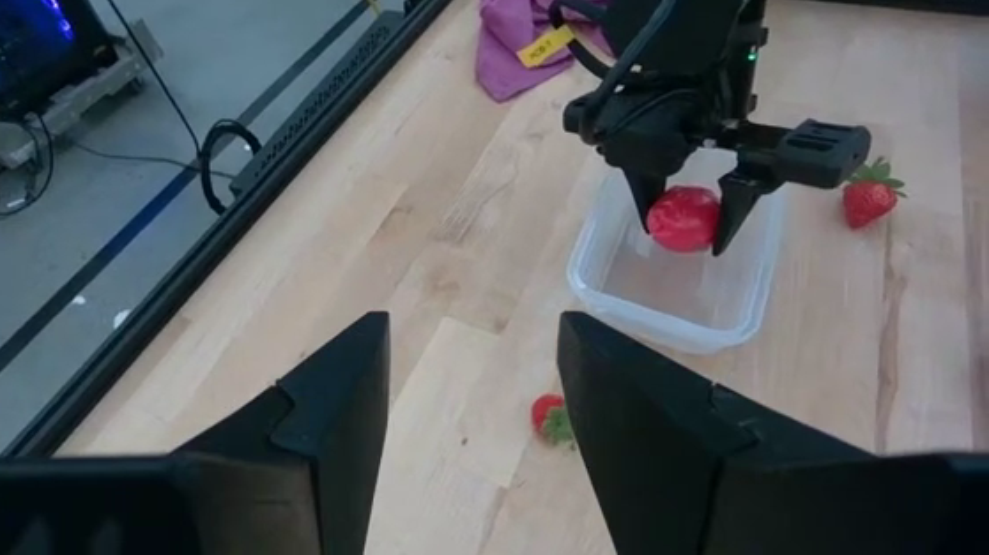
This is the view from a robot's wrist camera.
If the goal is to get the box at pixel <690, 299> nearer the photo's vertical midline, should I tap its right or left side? right
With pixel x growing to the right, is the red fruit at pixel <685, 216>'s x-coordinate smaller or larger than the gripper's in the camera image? larger
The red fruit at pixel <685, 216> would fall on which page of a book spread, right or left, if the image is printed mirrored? left
